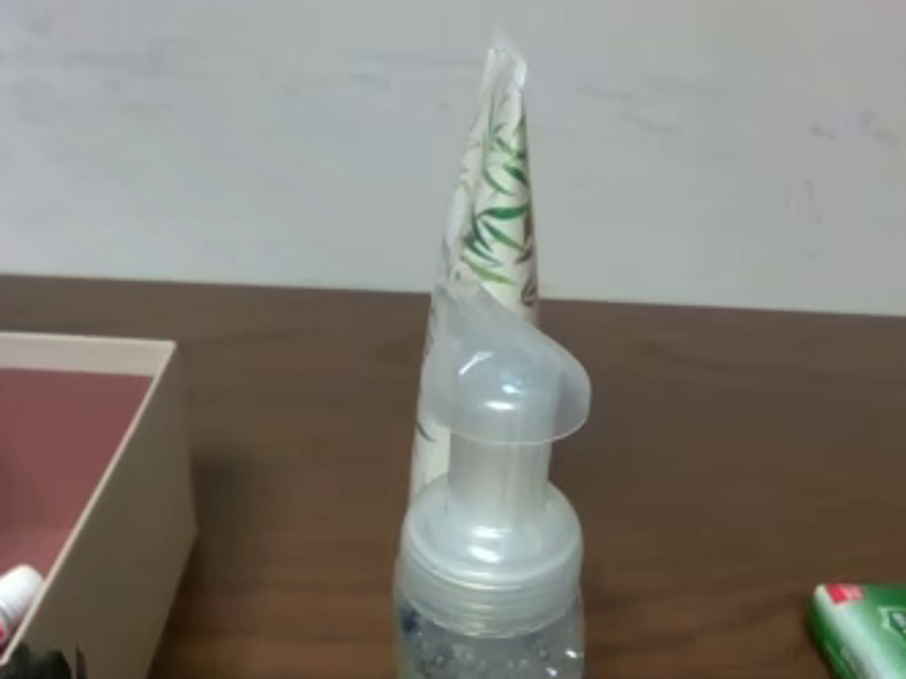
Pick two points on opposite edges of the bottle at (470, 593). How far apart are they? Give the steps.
Actual size ≈ 4.0 cm
Edge pixels: (396, 592), (576, 595)
Size in pixels = √((576 - 396)² + (595 - 592)²) = 180 px
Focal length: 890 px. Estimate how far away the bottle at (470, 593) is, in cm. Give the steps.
Distance from the camera = focal length · actual size / size in pixels = 890 · 4.0 / 180 = 19.8 cm
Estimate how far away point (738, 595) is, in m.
0.375
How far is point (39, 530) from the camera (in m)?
0.366
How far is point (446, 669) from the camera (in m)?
0.191
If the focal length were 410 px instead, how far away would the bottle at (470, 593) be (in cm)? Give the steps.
Distance from the camera = focal length · actual size / size in pixels = 410 · 4.0 / 180 = 9.1 cm
